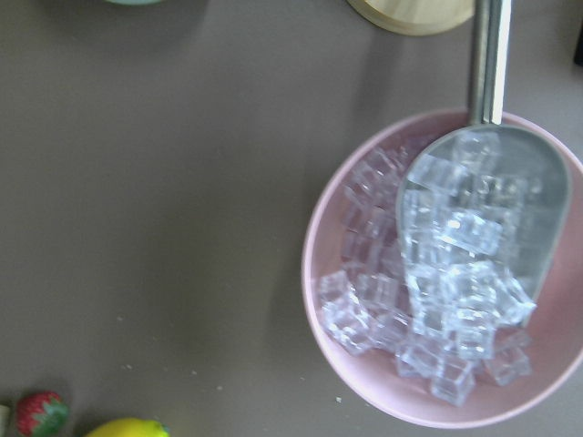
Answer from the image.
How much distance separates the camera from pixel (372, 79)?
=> The z-distance from the camera to pixel (372, 79) is 352 mm.
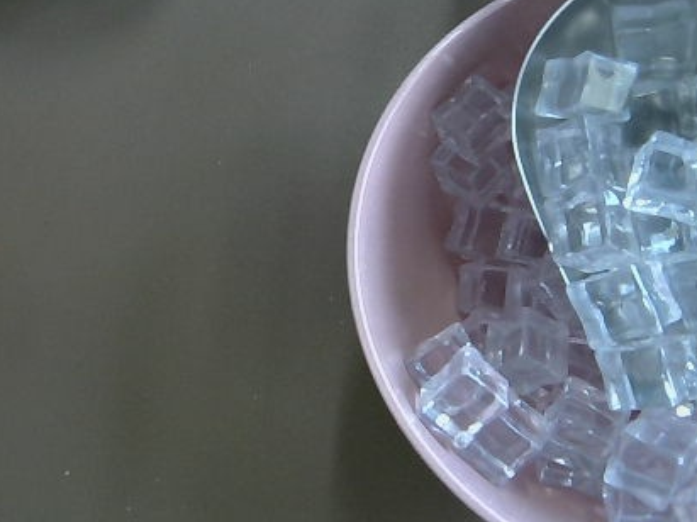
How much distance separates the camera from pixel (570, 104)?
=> The z-distance from the camera to pixel (570, 104) is 261 mm.
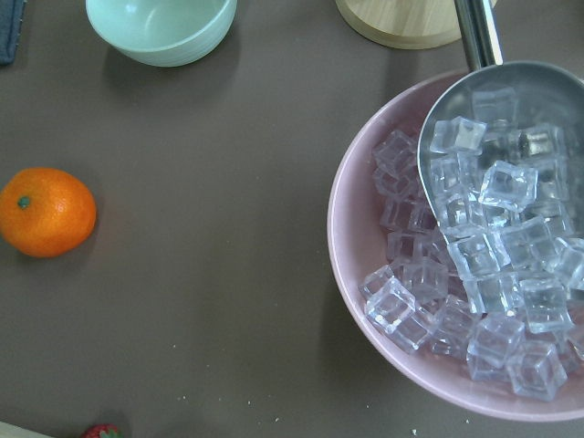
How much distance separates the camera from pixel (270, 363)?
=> The z-distance from the camera to pixel (270, 363) is 325 mm.
